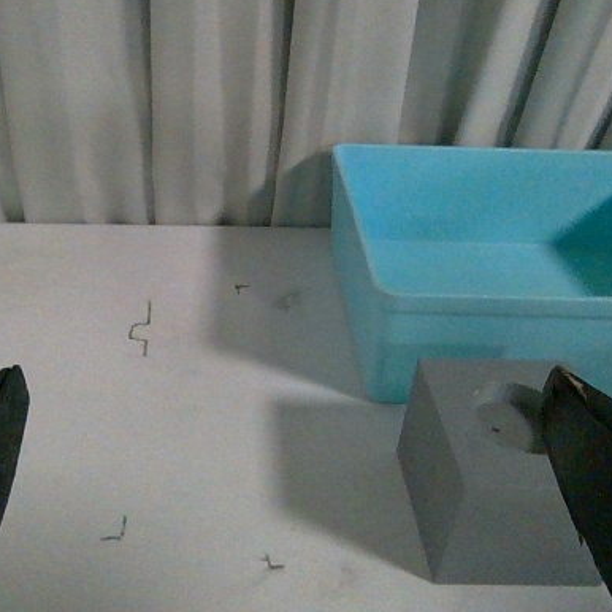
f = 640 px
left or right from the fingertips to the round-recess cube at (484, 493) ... Right
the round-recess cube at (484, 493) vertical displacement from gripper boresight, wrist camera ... Down: 7.1 inches
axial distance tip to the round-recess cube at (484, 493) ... 4.7 inches
